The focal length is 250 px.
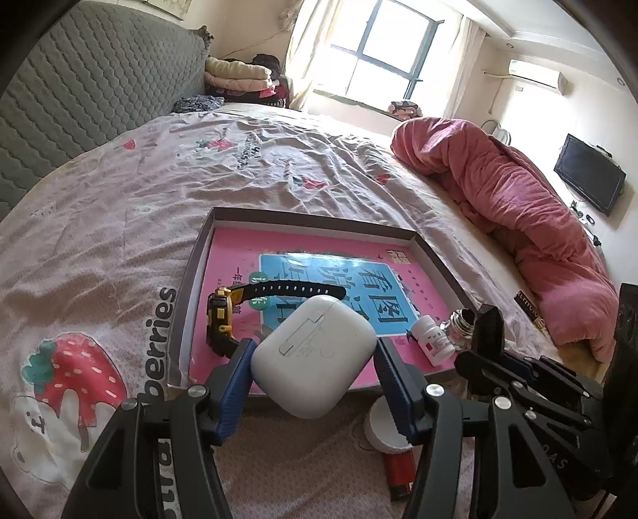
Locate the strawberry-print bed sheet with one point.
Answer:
(99, 239)

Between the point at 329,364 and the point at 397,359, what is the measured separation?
29 mm

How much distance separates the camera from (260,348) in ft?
0.34

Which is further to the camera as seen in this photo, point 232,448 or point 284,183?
point 284,183

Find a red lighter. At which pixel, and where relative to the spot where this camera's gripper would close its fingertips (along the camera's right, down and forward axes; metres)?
(398, 475), offset (0.061, 0.110, 0.001)

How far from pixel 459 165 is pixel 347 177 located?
48.2cm

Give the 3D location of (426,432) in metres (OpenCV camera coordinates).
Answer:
(0.035, 0.049, 0.061)

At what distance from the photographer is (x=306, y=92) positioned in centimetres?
191.1

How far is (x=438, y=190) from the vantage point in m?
0.80

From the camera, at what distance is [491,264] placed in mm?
480

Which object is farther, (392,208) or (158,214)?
(392,208)

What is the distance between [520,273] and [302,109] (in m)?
2.37

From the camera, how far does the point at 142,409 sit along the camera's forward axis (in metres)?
0.06

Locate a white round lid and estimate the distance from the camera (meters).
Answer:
(380, 432), 0.148 meters

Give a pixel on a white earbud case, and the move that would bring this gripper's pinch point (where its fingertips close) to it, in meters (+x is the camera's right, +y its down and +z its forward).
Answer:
[314,355], offset (-0.001, -0.003, -0.029)

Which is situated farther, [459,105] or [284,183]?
[459,105]

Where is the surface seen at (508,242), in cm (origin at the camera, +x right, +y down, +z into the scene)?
(59.7, -11.5, 58.5)

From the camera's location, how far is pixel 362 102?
2.30 metres

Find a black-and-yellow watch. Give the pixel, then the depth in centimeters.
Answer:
(223, 315), 15.4 centimeters

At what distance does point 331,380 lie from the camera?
0.10 meters

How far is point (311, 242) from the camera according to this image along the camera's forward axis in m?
0.32

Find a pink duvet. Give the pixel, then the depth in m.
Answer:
(518, 208), 0.444 m

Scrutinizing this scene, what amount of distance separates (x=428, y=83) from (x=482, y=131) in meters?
2.95
